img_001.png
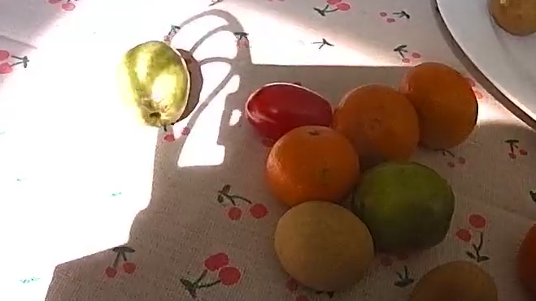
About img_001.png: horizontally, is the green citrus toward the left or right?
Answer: Right.
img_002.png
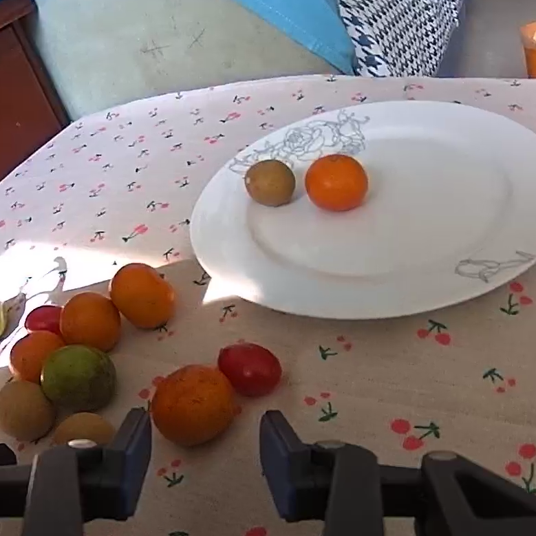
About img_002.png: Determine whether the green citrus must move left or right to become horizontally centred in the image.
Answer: Right.
